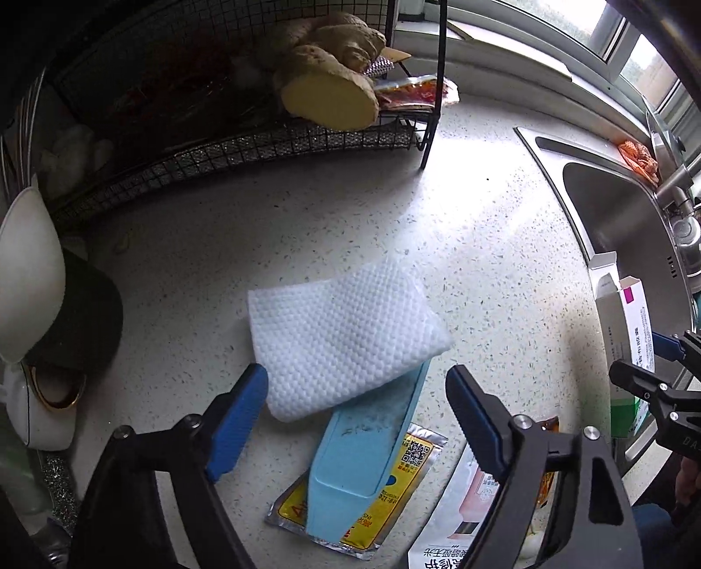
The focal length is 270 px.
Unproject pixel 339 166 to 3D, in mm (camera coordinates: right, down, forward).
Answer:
(-12, -99, 192)

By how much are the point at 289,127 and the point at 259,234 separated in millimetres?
77

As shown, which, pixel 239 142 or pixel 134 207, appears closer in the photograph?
pixel 239 142

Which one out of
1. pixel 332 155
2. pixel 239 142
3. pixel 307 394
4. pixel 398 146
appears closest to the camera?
pixel 307 394

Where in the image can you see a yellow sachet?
[394,481]

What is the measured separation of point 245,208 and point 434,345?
15.8cm

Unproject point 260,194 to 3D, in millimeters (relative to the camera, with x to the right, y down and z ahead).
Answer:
(-70, -74, 182)

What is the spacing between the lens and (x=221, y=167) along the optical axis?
16.1cm

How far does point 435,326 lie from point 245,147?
16.5 centimetres

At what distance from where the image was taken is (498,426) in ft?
0.22

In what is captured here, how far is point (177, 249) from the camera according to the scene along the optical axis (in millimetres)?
167

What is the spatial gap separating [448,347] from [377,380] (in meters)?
0.03

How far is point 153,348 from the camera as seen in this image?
145 mm

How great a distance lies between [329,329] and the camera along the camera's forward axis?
5.32 inches

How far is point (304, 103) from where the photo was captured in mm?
117

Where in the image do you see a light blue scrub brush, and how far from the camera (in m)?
[364, 455], 0.106 m

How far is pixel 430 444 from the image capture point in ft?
0.44

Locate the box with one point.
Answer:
(630, 315)

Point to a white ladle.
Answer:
[25, 271]

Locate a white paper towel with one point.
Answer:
(345, 333)

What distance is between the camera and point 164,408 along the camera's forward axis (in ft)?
0.44

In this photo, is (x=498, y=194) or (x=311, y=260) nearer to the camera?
(x=311, y=260)
